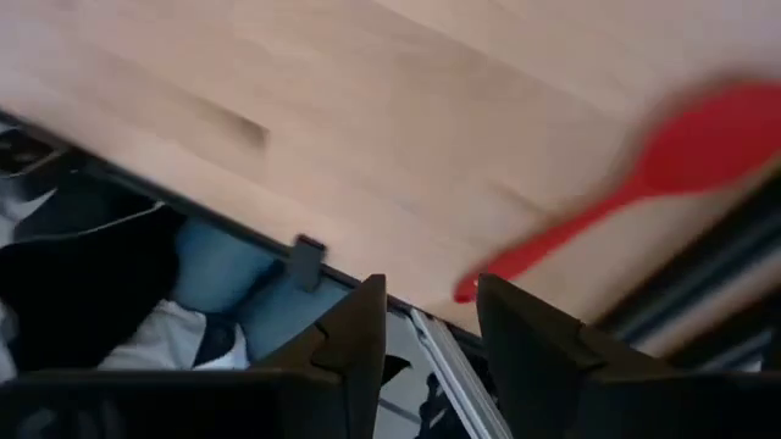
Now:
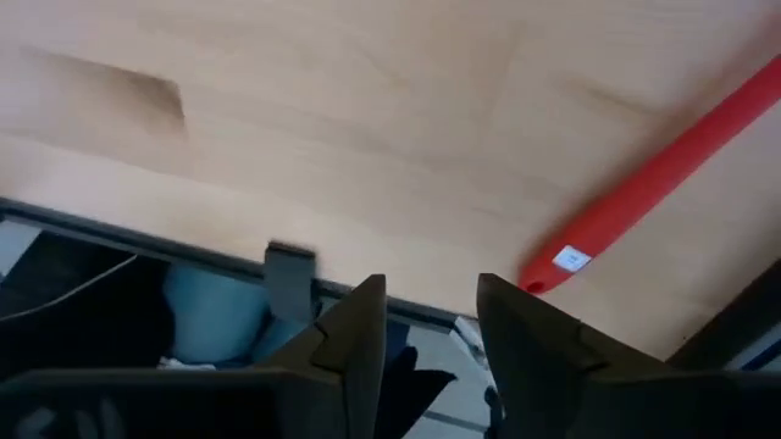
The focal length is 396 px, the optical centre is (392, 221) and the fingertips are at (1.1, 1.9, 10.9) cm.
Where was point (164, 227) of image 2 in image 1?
[214, 202]
